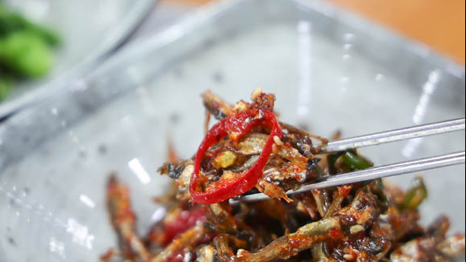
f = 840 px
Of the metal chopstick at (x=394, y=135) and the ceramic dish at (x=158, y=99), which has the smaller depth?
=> metal chopstick
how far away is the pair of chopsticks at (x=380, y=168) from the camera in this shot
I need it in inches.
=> 8.1
